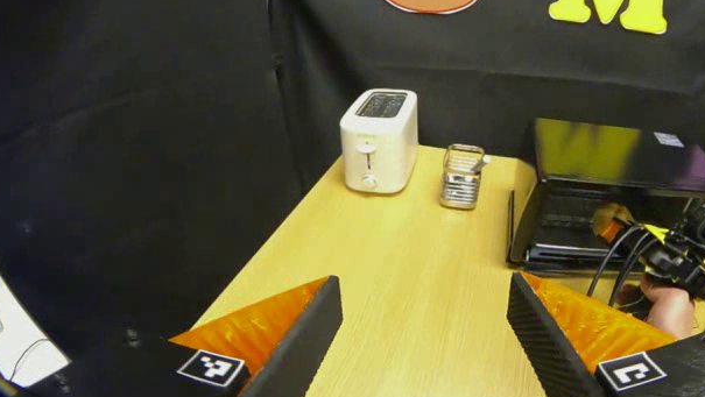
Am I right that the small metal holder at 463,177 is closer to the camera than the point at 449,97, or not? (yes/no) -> yes
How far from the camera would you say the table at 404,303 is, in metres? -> Around 0.475 m.
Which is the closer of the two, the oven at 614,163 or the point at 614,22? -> That would be the oven at 614,163.
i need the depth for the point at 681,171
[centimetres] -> 35.9 cm.
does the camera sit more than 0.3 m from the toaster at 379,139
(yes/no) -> yes
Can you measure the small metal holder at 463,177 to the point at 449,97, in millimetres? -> Straight line: 309 mm.
